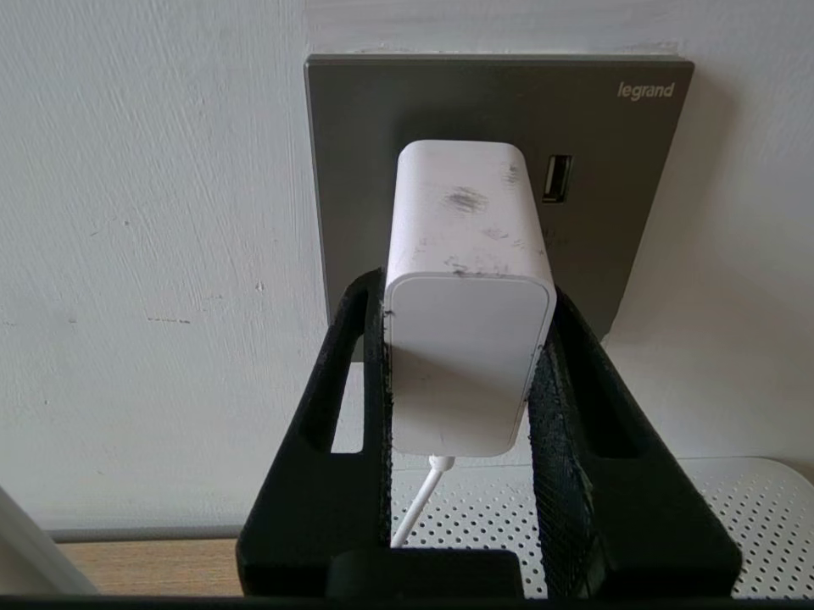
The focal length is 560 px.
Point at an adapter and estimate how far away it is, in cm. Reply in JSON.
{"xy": [467, 296], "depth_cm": 9.4}
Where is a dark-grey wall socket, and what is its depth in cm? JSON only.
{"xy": [498, 102], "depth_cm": 12.3}
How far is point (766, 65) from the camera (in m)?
0.13
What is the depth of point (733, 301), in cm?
17.1
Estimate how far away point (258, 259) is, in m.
0.16
